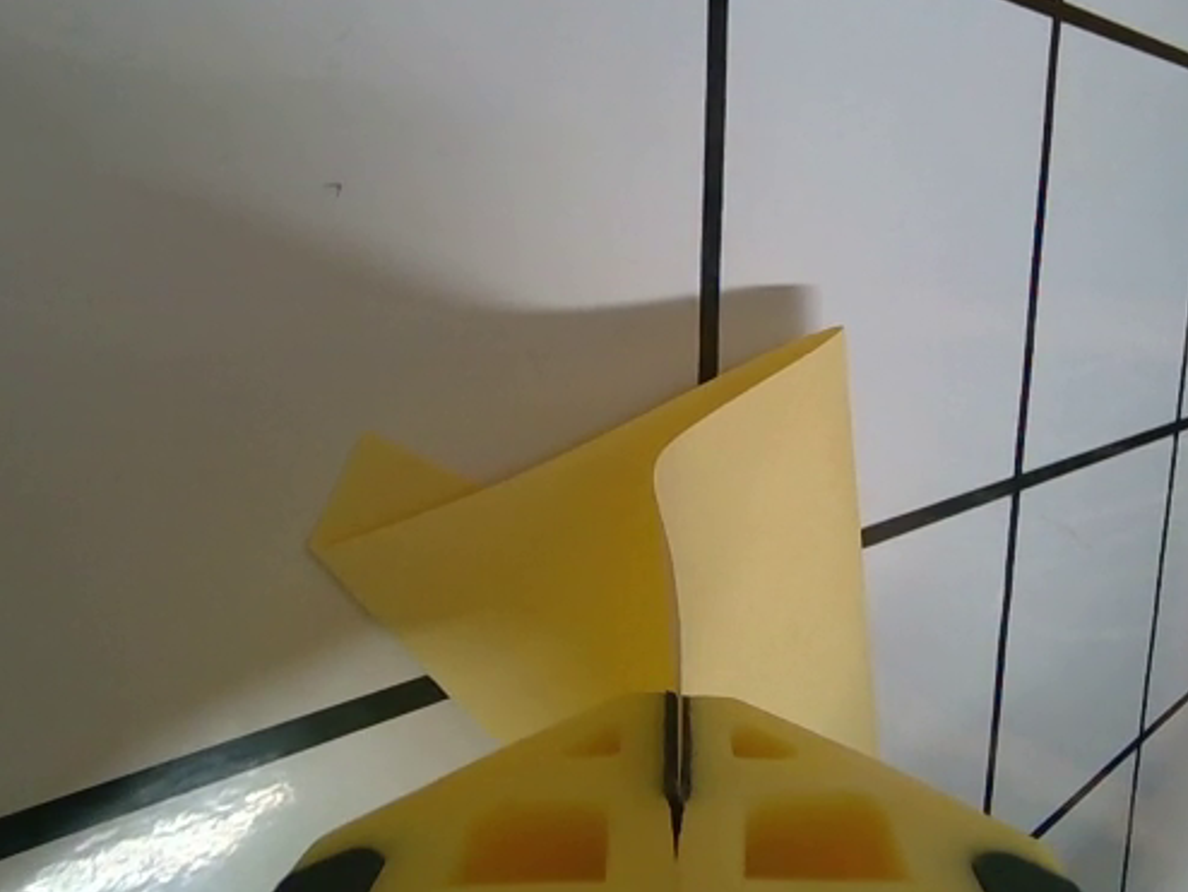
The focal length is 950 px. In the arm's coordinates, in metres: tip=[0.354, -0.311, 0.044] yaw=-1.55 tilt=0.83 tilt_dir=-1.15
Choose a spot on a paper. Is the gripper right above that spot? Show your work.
Paper: pixel (619, 566)
Going straight down, the gripper lands at: (510, 657)
Gap right in the image: about 0.014 m
Gap up in the image: about 0.009 m
Image right, in the arm's axes = (cos(yaw), sin(yaw)) = (cos(-1.55), sin(-1.55)) = (0.021, -1.000)
Image up, in the arm's axes = (-sin(yaw), cos(yaw)) = (1.000, 0.021)
Move = gap right * image right + gap up * image up = 0.014 * (0.021, -1.000) + 0.009 * (1.000, 0.021) = (0.009, -0.014) m
New position = tip + move = (0.354, -0.311) + (0.009, -0.014) = (0.363, -0.325) m
Length of the move = sqrt(0.009^2 + (-0.014)^2) = 0.017 m
Lined up (within 0.02 m)? 0.017 < 0.02, so yes
